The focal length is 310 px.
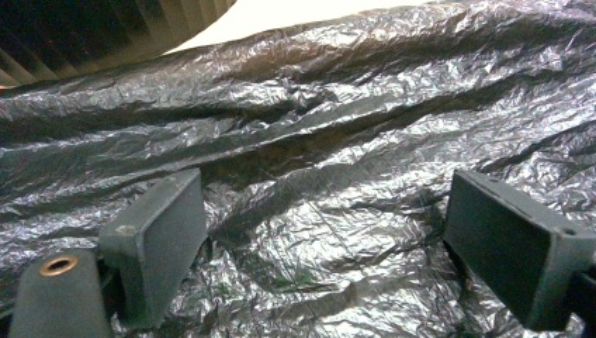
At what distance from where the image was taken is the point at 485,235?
2.91 inches

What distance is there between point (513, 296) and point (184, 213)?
3.10 inches

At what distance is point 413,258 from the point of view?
102 millimetres

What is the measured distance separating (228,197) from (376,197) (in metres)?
0.053

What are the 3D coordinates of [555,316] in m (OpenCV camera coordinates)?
(0.053, 0.030, 0.062)

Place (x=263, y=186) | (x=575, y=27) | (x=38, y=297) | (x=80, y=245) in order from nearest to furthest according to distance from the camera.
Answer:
(x=38, y=297), (x=80, y=245), (x=263, y=186), (x=575, y=27)

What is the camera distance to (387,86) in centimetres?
13.0

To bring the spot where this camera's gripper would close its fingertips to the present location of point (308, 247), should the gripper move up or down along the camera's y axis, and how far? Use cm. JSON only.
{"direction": "down", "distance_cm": 2.0}

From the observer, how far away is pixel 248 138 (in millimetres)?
120

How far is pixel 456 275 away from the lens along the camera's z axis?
0.087m

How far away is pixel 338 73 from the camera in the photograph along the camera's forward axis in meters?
0.131

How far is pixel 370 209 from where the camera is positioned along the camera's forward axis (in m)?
0.110

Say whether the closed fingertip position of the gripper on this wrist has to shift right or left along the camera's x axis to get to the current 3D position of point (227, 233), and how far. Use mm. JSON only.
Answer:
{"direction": "left", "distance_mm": 32}

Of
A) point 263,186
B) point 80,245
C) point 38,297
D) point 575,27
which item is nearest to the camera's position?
point 38,297

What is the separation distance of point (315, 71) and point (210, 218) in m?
0.074

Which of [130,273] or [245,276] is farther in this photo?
[245,276]

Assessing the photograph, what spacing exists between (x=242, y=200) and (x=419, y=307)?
69 millimetres

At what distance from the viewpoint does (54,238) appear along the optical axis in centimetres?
10.4

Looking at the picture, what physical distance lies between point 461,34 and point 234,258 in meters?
0.131

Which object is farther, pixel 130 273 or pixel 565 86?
pixel 565 86

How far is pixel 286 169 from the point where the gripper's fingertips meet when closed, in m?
0.016

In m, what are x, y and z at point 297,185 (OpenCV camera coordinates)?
(0.000, 0.006, 0.115)

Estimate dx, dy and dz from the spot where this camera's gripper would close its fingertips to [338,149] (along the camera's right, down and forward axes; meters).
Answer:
(0.007, -0.014, 0.006)

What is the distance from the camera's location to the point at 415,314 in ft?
0.306

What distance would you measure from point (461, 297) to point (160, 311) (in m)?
0.082

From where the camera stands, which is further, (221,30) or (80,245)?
(221,30)

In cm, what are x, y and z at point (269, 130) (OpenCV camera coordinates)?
(-1.1, -1.5, 12.2)
